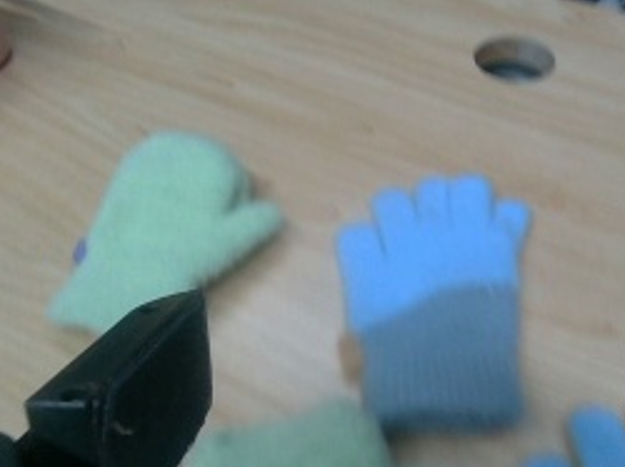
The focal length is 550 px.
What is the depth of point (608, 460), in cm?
18.6
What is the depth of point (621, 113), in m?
0.30
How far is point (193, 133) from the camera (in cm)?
30.7
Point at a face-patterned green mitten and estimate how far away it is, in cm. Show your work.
Location: (181, 223)
Endpoints: (51, 309), (238, 164)
Span in the image = sqrt((238 - 51)**2 + (309 - 164)**2) = 237 px
True span ~ 10.4 cm
Distance from the camera = focal length * true span / span in the image = 550 * 10.4 / 237 = 24.1 cm
